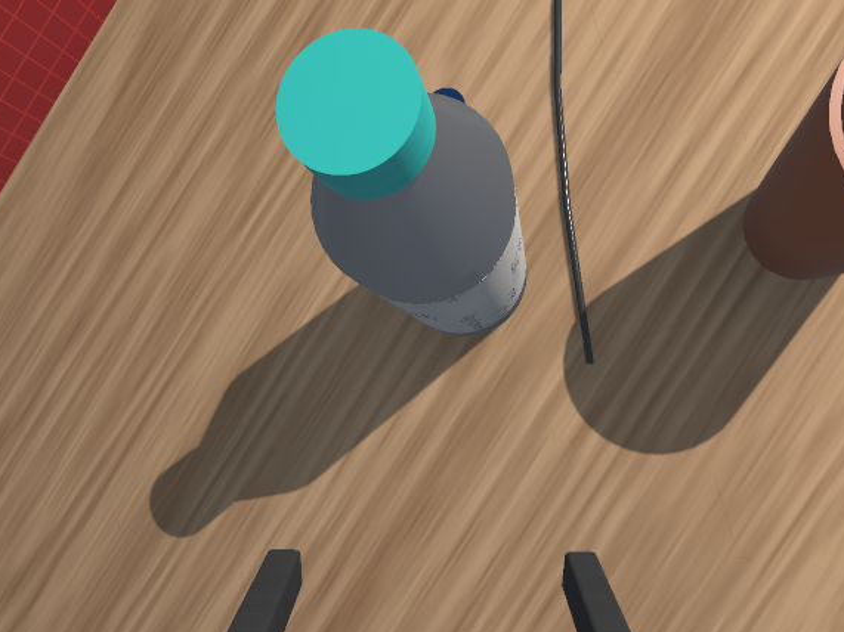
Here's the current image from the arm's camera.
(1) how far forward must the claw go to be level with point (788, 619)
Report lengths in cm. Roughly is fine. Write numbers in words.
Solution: five centimetres
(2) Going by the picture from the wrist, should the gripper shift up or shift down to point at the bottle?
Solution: up
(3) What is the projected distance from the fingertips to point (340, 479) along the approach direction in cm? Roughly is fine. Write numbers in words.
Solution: ten centimetres
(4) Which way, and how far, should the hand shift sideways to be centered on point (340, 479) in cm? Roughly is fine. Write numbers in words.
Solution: left: five centimetres
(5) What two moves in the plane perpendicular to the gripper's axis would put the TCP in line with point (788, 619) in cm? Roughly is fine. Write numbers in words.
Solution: right: fifteen centimetres; down: seven centimetres
